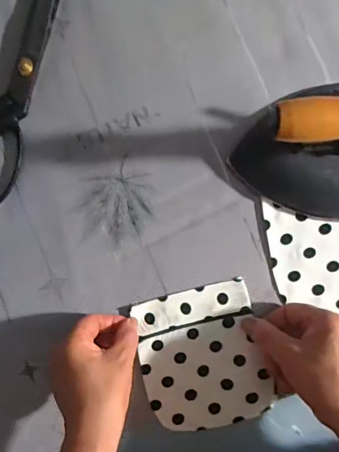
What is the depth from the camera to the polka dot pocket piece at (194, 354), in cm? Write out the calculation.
Edge pixels: (183, 291), (220, 427)
Physical size across the line of sight ≈ 14.1 cm
Size in the image = sqrt((220 - 183)^2 + (427 - 291)^2) = 141 px
Focal length ≈ 410 px
Depth = focal length * physical size / size in the image = 410 * 14.1 / 141 = 41.0 cm
